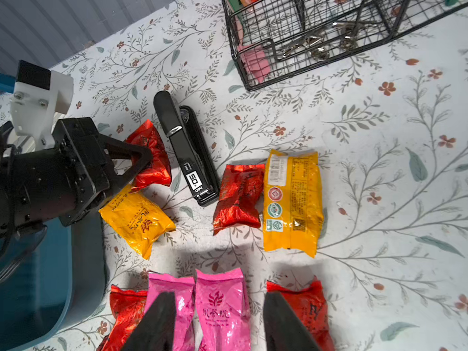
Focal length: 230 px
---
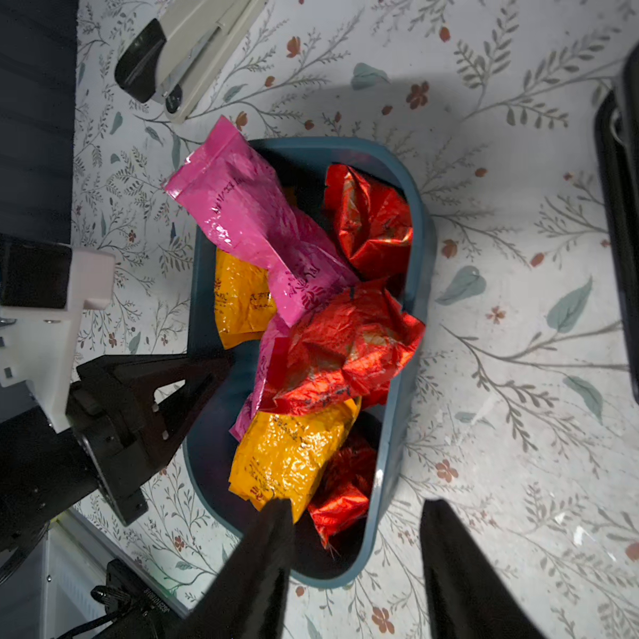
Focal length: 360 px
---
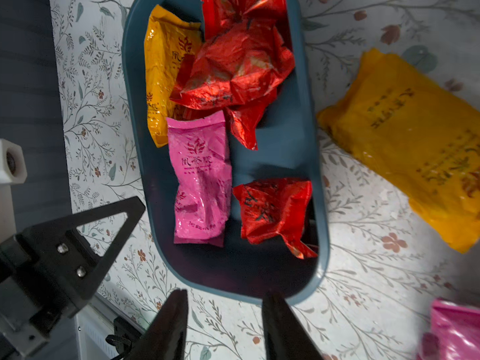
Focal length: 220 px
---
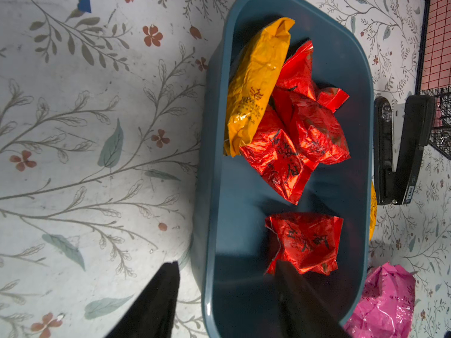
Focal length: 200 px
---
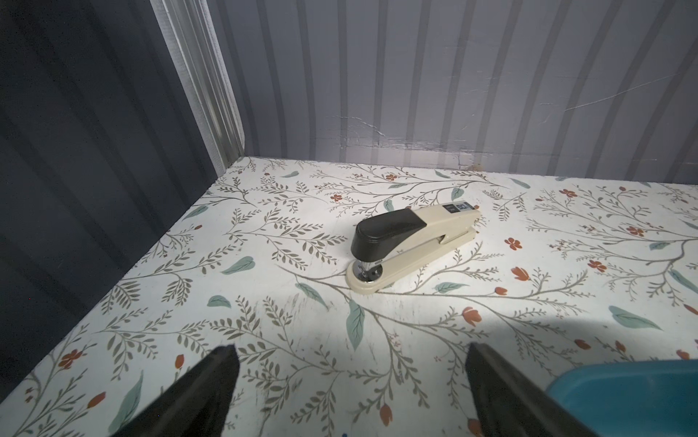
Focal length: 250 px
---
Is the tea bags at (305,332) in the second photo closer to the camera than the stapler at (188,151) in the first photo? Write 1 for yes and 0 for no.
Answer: 1
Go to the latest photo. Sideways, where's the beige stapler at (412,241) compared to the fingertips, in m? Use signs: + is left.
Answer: -0.057
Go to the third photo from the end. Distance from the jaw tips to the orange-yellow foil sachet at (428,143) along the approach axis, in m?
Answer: 0.054
